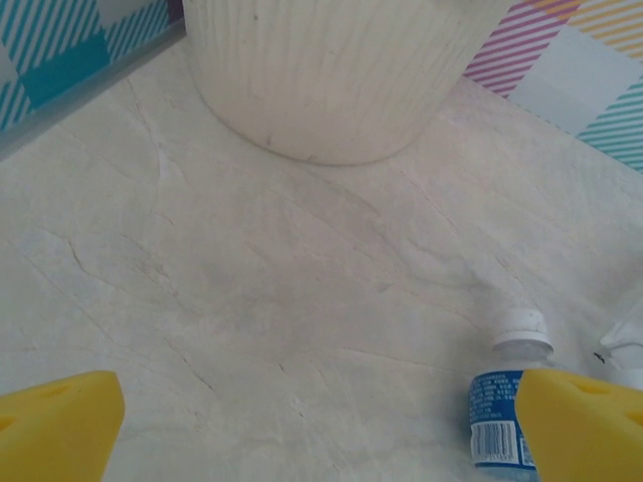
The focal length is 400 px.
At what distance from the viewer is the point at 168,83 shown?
1.039 ft

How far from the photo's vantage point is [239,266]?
0.252 metres

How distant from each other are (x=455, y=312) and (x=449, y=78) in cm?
16.1

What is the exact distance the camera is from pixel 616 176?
1.304ft

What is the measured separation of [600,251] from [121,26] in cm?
47.7

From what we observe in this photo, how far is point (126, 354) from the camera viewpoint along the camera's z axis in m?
0.211

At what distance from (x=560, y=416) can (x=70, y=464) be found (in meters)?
0.096

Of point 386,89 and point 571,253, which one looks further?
point 571,253

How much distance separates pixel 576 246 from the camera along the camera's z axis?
0.333 meters

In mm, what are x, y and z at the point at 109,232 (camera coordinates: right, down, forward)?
(-128, -6, 243)

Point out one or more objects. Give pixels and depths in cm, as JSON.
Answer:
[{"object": "blue-labelled bottle", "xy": [497, 412], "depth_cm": 19.9}, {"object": "bin", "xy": [332, 70], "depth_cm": 23.1}]

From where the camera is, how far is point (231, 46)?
0.801 ft

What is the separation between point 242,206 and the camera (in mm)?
275

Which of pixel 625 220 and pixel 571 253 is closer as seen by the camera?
pixel 571 253

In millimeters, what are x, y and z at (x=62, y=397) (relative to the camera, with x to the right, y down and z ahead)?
(-49, 30, 75)

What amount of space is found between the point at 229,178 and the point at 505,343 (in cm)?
21.0

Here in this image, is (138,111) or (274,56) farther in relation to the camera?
(138,111)

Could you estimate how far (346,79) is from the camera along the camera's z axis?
236 millimetres
